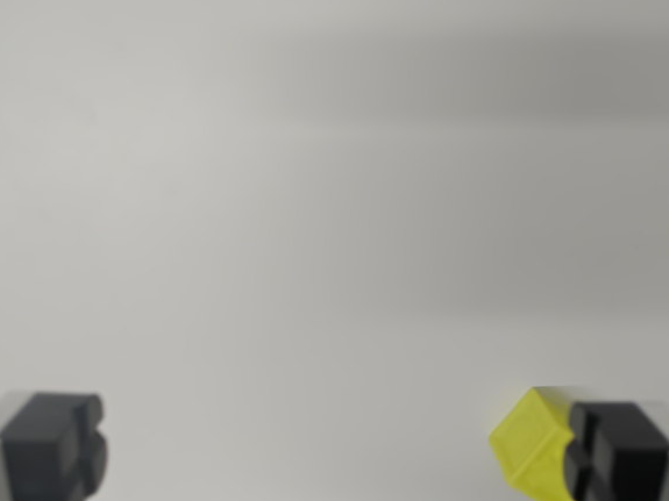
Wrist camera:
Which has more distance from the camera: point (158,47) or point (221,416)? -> point (221,416)
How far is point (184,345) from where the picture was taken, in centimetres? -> 43.4 centimetres
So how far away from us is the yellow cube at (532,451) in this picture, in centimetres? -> 39.6 centimetres
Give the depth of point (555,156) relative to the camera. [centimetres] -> 39.0 centimetres
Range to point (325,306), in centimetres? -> 42.5 centimetres
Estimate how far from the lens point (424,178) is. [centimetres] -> 39.6 centimetres
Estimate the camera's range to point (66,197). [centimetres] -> 40.4 centimetres
